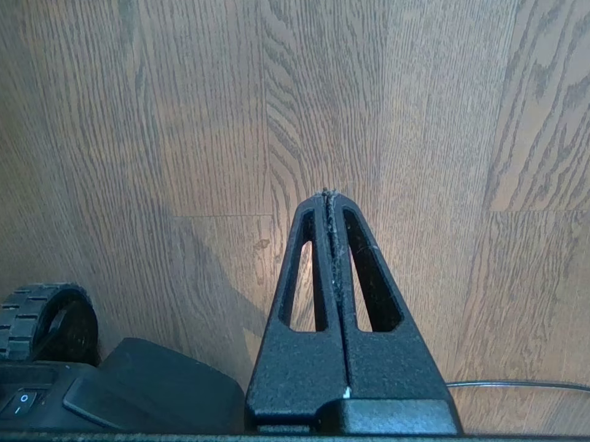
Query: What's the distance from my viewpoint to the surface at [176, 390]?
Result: 45.9 cm
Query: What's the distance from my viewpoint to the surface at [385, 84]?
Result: 41.1 cm
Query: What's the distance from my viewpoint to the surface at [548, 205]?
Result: 45.5 cm
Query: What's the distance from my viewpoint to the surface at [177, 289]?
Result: 52.3 cm
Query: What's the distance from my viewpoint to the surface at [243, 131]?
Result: 43.7 cm
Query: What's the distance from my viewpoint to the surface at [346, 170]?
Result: 44.9 cm
